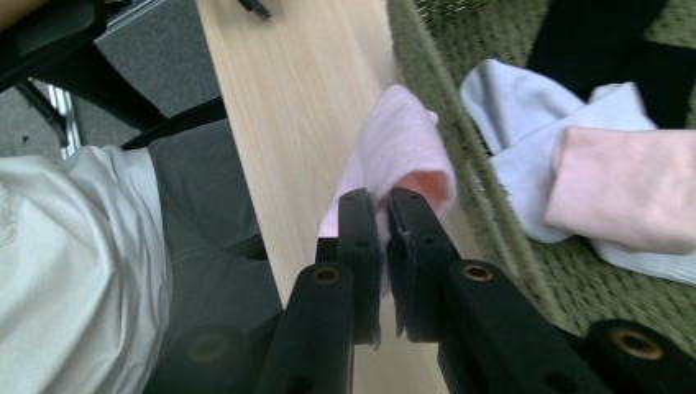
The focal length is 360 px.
which one is more distant pixel (417, 325) or pixel (558, 263)
1) pixel (417, 325)
2) pixel (558, 263)
2)
how far away is pixel (171, 53) from the camera in this shot
1) 49 inches
2) 34 inches
1)
What's the depth to pixel (66, 130)?
1) 29 inches
2) 17 inches
3) 51 inches
4) 9 inches
3)
Please tell me the depth of pixel (22, 314) as seen from the camera.
1) 2 inches
2) 12 inches
3) 7 inches
4) 4 inches
2)
Range to pixel (138, 100)?
1) 45 inches
2) 23 inches
2)
